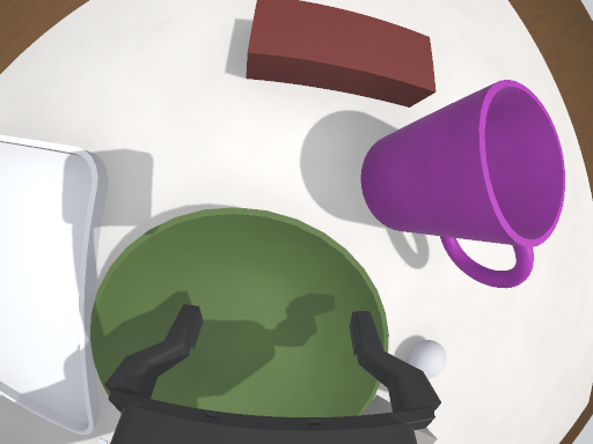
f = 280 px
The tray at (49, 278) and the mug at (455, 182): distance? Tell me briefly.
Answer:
A string stretched from the tray at (49, 278) to the mug at (455, 182) would measure 23.5 cm.
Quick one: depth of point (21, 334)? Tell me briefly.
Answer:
The distance from the camera to point (21, 334) is 13.1 cm.
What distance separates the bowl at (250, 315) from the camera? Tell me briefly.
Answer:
Seen from the camera, the bowl at (250, 315) lies at a depth of 16.3 cm.
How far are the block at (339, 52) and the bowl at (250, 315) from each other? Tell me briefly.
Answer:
distance from the block at (339, 52) to the bowl at (250, 315) is roughly 16.2 cm
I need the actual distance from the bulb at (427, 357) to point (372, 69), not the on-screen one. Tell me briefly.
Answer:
The Euclidean distance from the bulb at (427, 357) to point (372, 69) measures 18.8 cm.
